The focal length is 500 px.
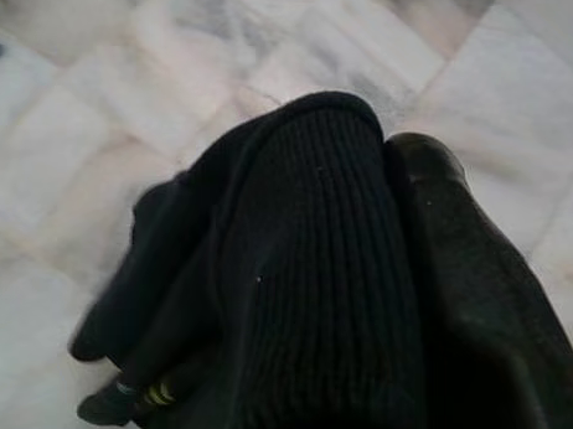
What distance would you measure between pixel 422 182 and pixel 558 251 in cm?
92.3

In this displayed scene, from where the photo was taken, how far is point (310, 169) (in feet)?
0.231

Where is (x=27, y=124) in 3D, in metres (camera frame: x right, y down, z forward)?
(-0.441, -0.154, 0.854)

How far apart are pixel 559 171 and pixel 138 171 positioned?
76.0 centimetres

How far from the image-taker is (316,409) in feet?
0.216

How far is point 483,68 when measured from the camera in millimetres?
978

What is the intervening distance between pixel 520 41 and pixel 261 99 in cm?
56.7

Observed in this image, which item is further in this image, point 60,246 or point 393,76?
point 393,76

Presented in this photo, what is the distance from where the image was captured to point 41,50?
89.5cm

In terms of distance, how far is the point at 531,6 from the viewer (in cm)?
105.3

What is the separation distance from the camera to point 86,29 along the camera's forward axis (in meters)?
0.916

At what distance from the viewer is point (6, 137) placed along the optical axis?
33.25 inches

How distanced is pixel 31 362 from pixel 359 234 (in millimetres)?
797

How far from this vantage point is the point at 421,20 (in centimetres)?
100.6

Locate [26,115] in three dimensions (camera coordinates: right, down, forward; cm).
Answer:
(-44.6, -17.0, 85.8)

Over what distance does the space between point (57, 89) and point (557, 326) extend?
949mm

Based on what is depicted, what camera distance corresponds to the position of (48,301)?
0.764 m

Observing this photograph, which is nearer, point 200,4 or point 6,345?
point 6,345

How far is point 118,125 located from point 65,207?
16.5cm

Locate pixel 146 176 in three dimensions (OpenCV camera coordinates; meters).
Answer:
(-0.233, -0.064, 0.841)
